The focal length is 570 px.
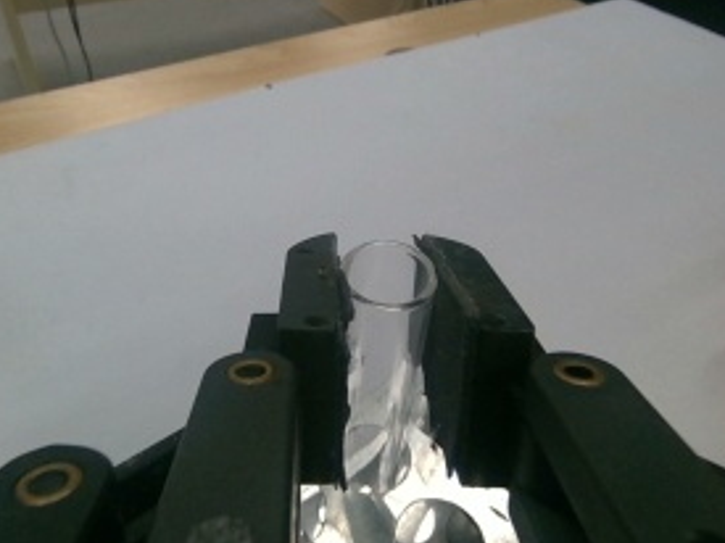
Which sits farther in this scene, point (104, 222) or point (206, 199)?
point (206, 199)

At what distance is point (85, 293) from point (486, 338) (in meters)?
0.221

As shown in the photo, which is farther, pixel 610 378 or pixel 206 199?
pixel 206 199

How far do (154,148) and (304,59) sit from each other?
191mm

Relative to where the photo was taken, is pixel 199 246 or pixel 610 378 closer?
pixel 610 378

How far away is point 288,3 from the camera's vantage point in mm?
2237

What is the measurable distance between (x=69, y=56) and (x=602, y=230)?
4.845 ft

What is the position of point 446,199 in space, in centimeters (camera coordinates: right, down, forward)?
(4.6, -4.0, 32.2)

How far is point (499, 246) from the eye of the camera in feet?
0.977

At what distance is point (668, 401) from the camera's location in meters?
0.239

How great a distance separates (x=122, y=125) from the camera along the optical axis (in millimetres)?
346

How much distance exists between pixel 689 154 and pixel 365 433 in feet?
1.198

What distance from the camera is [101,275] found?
10.05 inches

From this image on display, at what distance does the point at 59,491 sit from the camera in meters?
0.056

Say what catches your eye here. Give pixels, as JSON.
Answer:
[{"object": "clear glass test tube", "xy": [388, 307]}]

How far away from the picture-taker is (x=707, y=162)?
37.5cm

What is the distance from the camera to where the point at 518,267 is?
0.287m

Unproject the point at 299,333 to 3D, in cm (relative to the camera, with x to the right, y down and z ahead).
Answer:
(-0.9, 0.8, 7.6)
